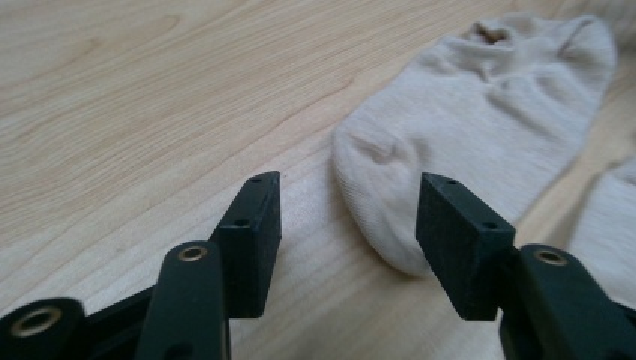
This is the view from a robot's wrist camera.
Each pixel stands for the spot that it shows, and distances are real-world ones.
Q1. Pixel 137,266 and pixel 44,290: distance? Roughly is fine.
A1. 3 cm.

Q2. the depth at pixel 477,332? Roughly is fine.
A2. 10 cm.

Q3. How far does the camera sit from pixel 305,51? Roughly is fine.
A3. 17 cm.

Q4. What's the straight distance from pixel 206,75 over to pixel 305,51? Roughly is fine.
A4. 5 cm.

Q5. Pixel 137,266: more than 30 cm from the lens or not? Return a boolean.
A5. False

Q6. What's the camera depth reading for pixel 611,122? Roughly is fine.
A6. 16 cm.

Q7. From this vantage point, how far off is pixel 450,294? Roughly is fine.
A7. 8 cm.

